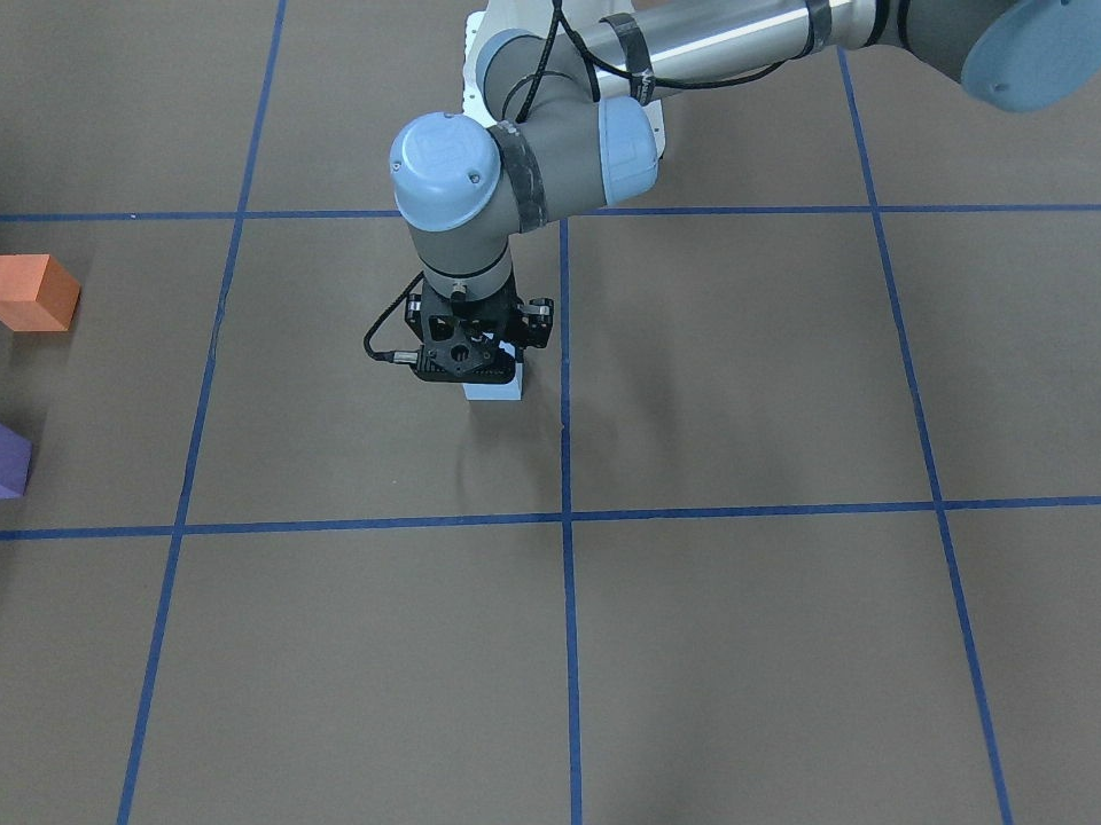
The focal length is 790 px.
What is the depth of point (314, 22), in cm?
111.5
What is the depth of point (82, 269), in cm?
92.9
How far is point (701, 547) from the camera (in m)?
0.823
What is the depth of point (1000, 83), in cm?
64.3
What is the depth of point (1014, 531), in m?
0.849
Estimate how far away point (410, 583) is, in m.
0.801
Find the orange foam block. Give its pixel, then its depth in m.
(24, 292), 0.843 m
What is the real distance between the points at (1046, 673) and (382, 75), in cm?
108.2
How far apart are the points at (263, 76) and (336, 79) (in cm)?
9.8
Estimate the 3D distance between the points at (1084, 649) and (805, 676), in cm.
29.1
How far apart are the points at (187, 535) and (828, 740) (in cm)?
67.1
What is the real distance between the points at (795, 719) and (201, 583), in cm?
59.8
